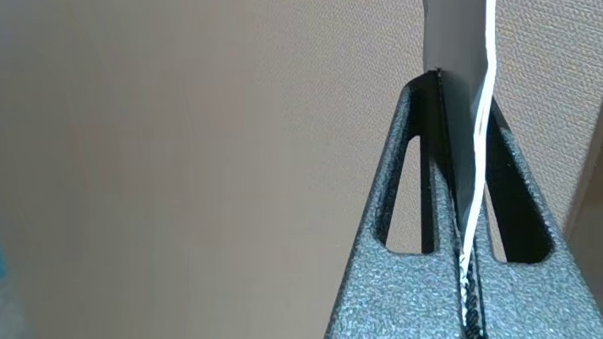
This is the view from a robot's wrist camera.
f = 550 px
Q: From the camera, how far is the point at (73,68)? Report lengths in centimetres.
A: around 47.5 centimetres
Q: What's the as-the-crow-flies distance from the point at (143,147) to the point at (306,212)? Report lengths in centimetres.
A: around 17.8 centimetres
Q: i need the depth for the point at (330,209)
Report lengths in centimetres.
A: around 28.4 centimetres
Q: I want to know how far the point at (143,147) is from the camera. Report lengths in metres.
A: around 0.427 metres
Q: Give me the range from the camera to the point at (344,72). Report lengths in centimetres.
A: around 23.8 centimetres
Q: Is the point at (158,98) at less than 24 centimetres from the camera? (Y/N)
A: N
